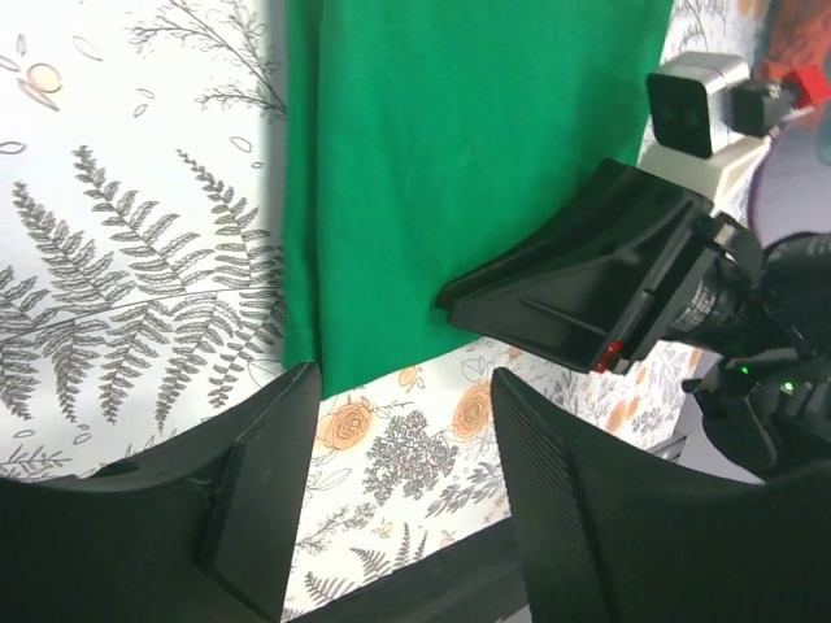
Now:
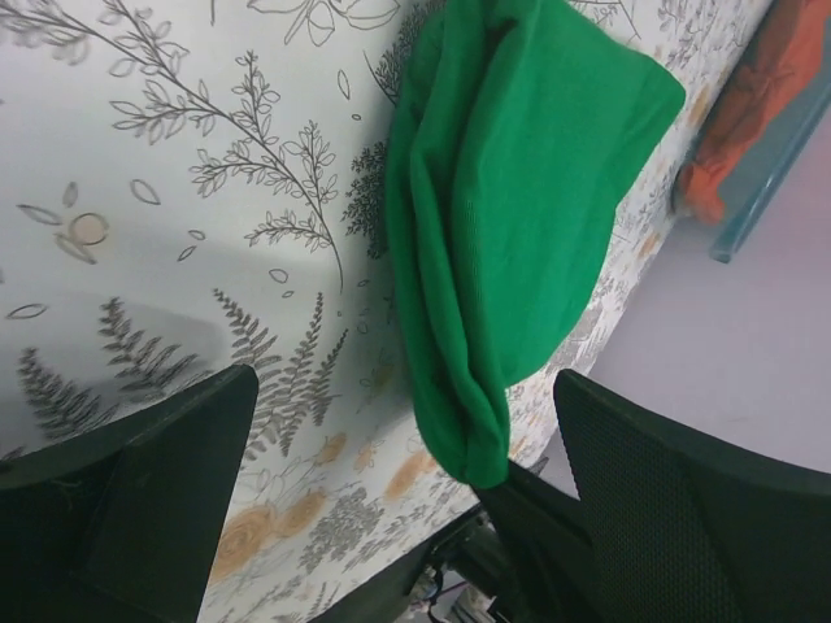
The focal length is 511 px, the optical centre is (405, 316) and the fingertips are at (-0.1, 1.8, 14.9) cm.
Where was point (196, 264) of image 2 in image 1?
[152, 122]
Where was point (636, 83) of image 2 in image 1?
out of view
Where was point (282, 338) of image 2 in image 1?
[264, 212]
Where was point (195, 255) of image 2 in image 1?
[148, 113]
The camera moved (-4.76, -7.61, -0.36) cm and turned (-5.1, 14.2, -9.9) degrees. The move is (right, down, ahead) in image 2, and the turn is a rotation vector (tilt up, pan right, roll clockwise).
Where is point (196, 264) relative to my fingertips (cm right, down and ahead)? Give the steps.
Match in image 1: (152, 122)
Lens distortion: small
Without the rotation = (152, 122) rotated by (5.1, -14.2, 9.9) degrees = (4, -35)
Disparity in y = -35 - 264 = -299 px
Pixels from centre = -35 - 316 = -351 px
Depth = (focal length × move down - pixels from centre × move ahead) / disparity = (511 × (-7.61) - (-351) × (-0.36)) / (-299) = (-3888.71 - 126.36) / (-299) = -4015.07 / (-299) = 13.4 cm
Right of the camera = (x - centre x) × depth / focal length = (196 - 405) × 13.4 / 511 = -5.5 cm
Down from the camera = (y - centre y) × depth / focal length = (264 - 316) × 13.4 / 511 = -1.4 cm
From the fingertips = (right, down, depth) - fingertips = (-5.5, -1.4, 13.4) - (-0.1, 1.8, 14.9) = (-5.4, -3.2, -1.5) cm
Between the fingers? no
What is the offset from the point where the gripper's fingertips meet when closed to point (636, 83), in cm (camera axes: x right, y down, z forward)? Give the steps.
Match in image 1: out of view, so can't triangulate
Depth by eye ≈ 25.1 cm
Right of the camera ≈ 11.5 cm
Down from the camera ≈ -11.6 cm
From the fingertips = (right, down, depth) - fingertips = (11.5, -11.6, 25.1) - (-0.1, 1.8, 14.9) = (11.6, -13.4, 10.2) cm
Between the fingers? no
